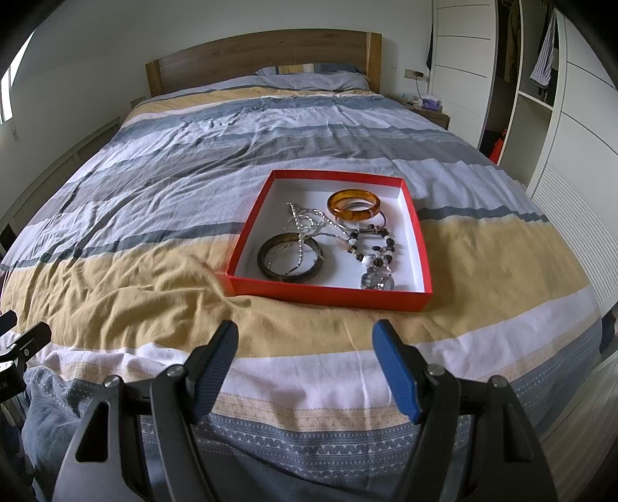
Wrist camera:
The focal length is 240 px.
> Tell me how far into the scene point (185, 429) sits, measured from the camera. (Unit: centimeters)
The camera is 4 centimeters from point (185, 429).
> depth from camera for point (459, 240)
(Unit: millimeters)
Looks like 280 millimeters.
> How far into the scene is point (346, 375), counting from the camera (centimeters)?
Roughly 18 centimeters from the viewpoint.
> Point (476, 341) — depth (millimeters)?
Roughly 190 millimeters from the viewpoint.
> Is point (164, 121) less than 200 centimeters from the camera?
Yes.
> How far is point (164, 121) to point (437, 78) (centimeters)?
Somewhere around 201 centimeters.
